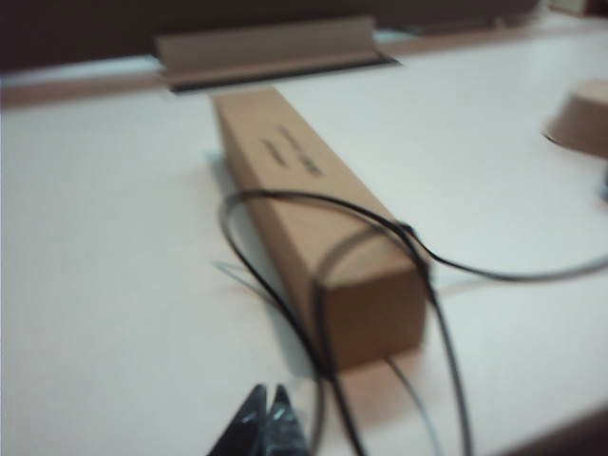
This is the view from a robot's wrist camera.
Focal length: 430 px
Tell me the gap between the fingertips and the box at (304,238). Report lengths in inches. 6.0 in.
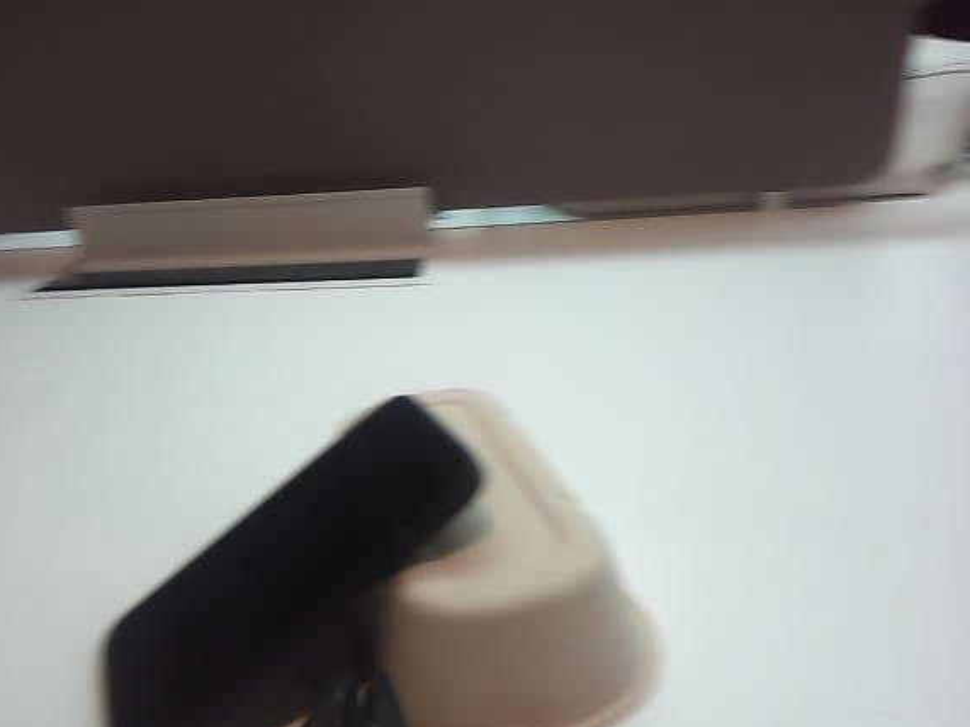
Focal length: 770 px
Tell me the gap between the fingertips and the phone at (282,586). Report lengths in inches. 7.4 in.
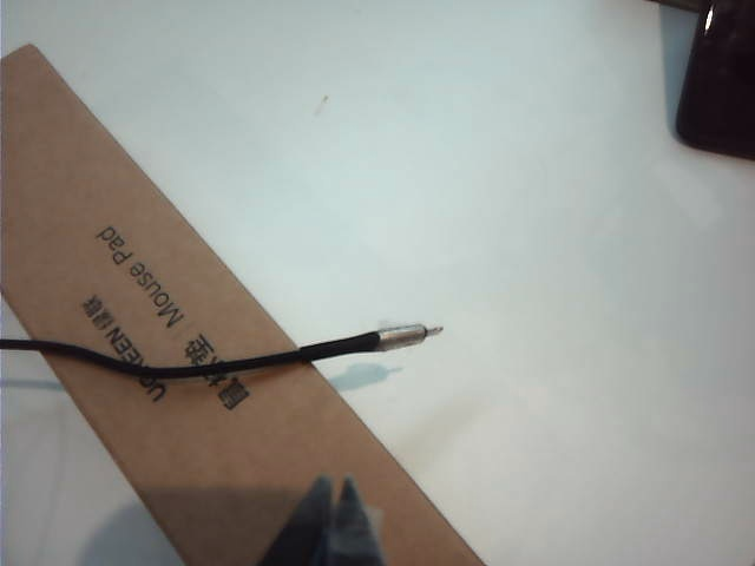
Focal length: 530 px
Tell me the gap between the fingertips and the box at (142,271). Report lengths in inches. 5.3 in.
